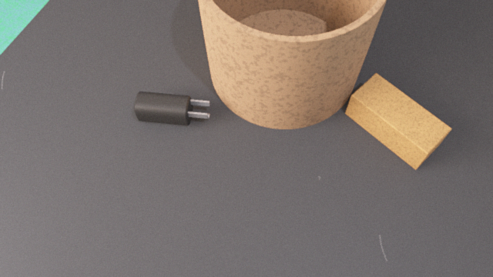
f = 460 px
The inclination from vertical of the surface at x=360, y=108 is 0°.
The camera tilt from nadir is 28°.
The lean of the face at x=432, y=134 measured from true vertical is 90°.
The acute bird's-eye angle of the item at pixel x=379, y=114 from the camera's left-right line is 46°.
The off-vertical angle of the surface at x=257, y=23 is 90°.
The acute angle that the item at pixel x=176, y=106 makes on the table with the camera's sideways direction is 7°.
